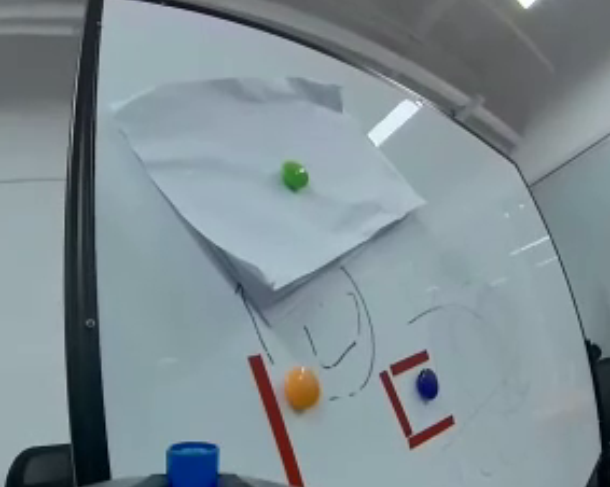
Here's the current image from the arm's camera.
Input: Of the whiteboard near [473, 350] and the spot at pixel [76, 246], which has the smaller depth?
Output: the spot at pixel [76, 246]
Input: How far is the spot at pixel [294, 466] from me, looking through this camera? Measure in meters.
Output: 0.194 m
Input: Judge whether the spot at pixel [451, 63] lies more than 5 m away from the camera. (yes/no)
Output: no
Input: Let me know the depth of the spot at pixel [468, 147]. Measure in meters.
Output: 0.803 m
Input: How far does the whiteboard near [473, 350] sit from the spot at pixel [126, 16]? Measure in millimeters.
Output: 588 mm
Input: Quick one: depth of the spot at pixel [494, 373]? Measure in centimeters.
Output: 41.5 cm
